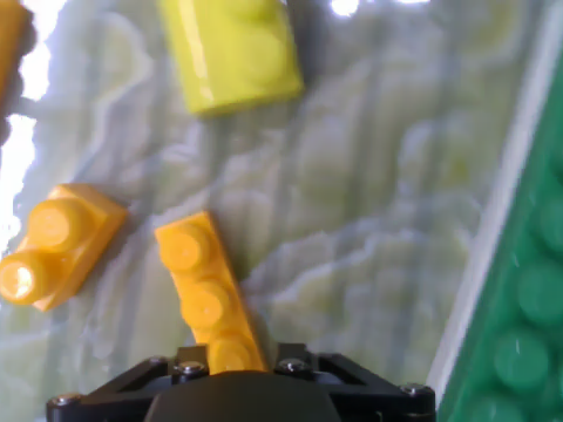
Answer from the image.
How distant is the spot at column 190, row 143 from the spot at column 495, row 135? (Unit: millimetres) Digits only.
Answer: 175
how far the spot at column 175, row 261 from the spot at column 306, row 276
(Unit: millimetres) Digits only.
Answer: 80
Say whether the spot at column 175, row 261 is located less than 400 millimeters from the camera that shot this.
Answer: yes
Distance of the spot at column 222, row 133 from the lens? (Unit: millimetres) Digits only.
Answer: 311
